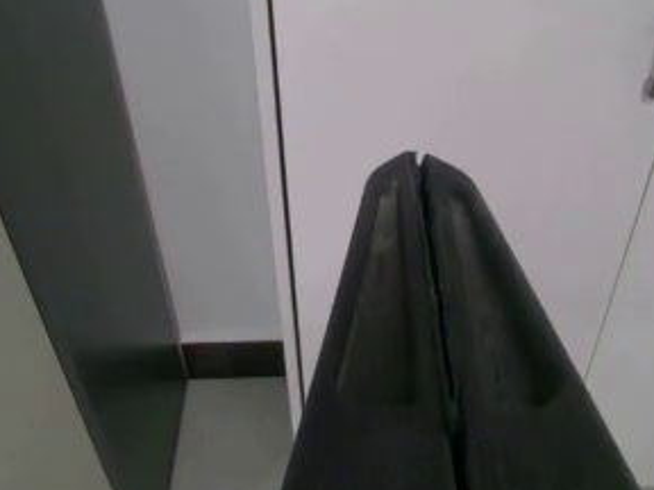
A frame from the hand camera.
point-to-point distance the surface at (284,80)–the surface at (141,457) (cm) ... 54.0
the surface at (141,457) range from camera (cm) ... 82.8
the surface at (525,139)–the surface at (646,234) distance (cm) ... 13.5
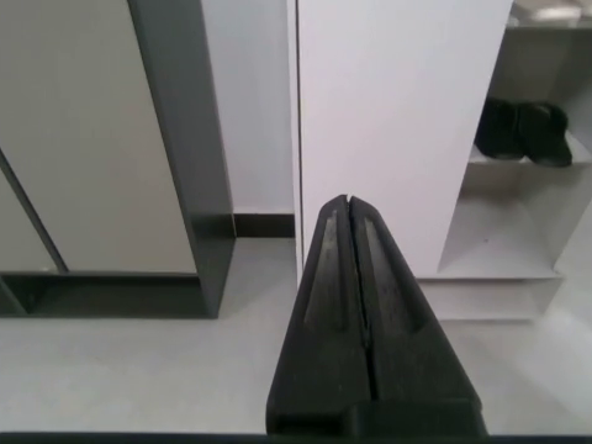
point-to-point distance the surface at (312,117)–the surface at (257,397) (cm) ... 50.7
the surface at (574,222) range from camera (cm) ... 67.9
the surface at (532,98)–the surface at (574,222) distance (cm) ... 27.4
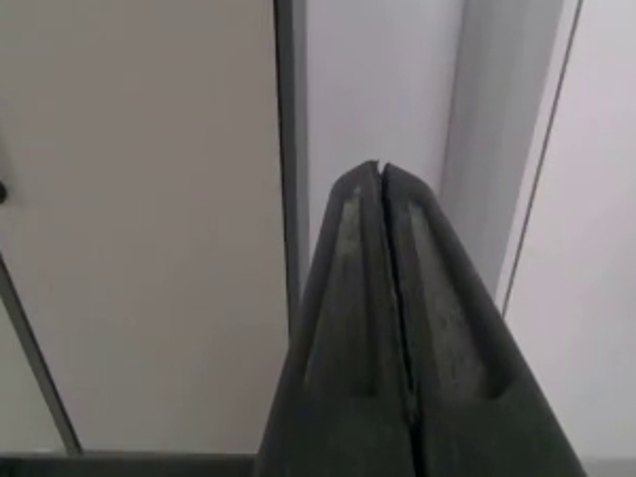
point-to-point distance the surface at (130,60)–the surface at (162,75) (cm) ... 2.2
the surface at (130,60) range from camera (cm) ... 45.3
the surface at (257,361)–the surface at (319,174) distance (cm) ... 28.9
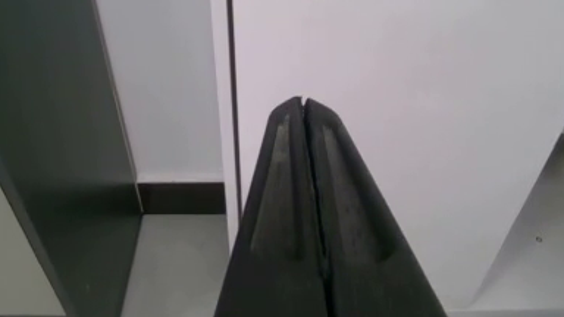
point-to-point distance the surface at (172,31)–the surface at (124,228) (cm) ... 29.6
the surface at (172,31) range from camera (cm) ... 60.7
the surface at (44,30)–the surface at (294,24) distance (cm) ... 27.4
